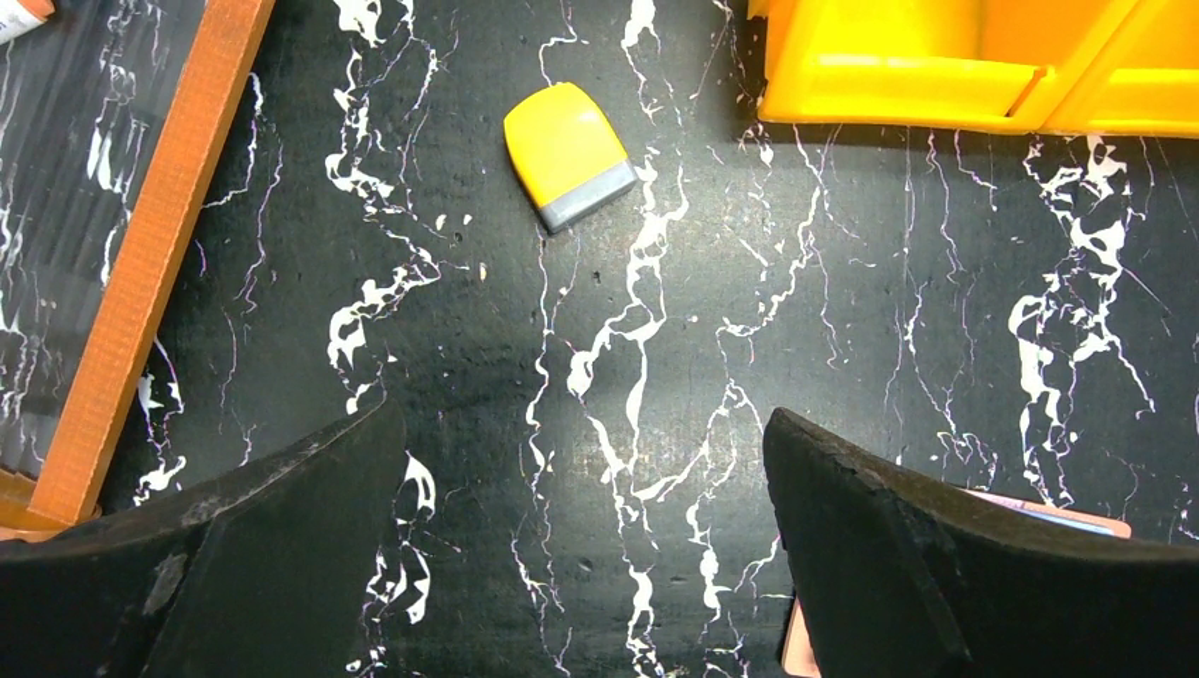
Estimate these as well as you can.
The small yellow-and-grey block is approximately 4.4 centimeters in width.
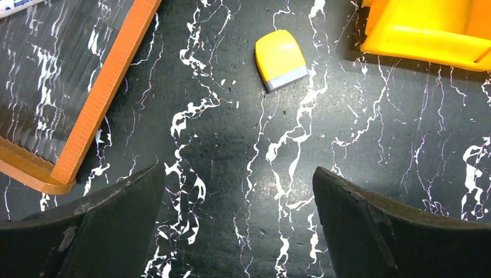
The small yellow-and-white block is approximately 4.5 centimeters in width.
